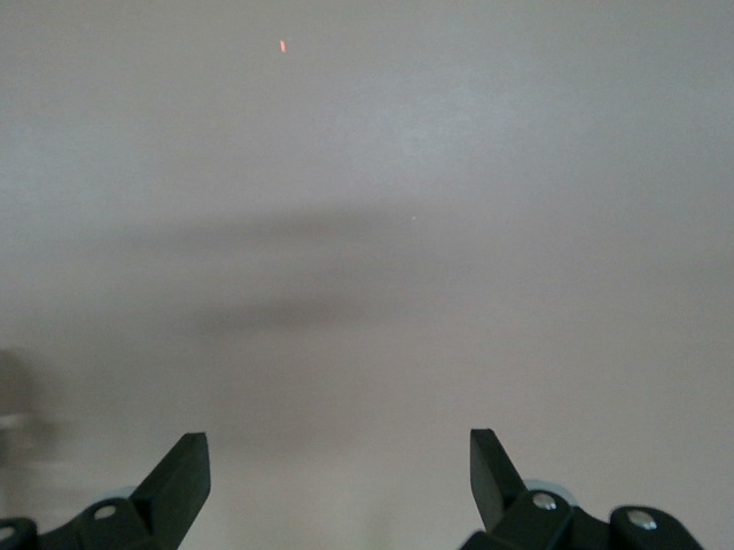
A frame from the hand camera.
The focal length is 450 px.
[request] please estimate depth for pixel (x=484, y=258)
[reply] 20.5 inches
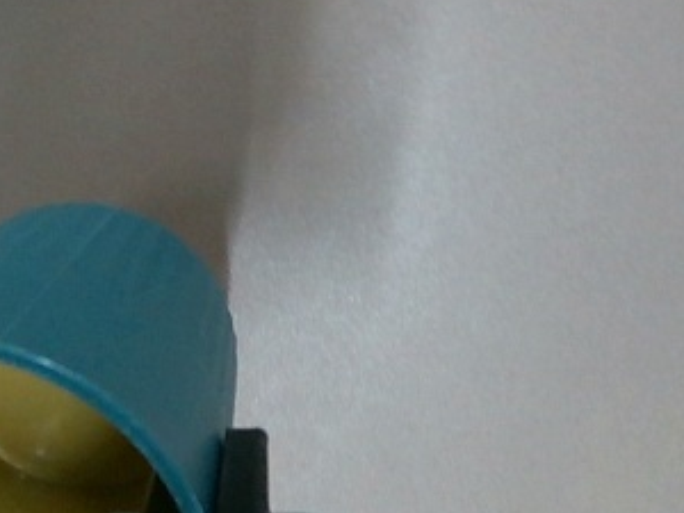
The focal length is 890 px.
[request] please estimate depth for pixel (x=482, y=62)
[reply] 9.0 inches
